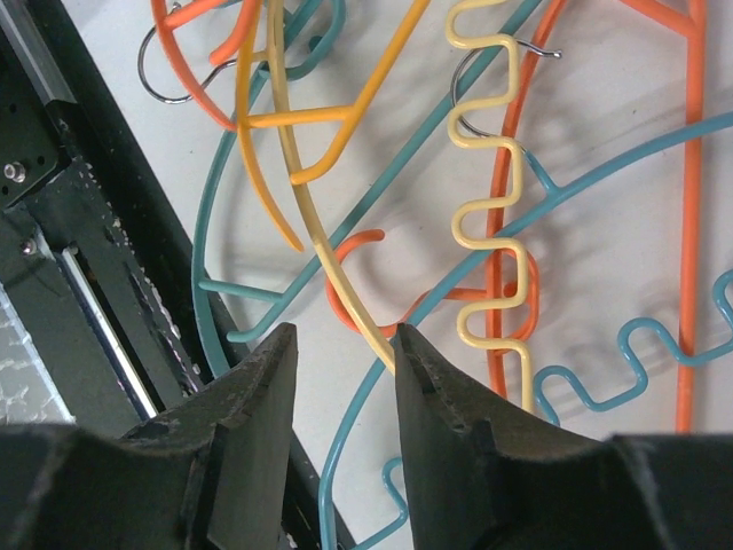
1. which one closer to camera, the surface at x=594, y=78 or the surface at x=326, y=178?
The surface at x=594, y=78
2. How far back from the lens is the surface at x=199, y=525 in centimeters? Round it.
Around 6 cm
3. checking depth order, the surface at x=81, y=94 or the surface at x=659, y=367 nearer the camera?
The surface at x=659, y=367
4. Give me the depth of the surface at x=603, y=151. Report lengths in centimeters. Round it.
Around 25 cm
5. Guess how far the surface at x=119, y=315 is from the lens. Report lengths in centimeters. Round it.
Around 34 cm
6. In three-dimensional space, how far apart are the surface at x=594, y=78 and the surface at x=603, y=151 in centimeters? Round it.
Around 4 cm
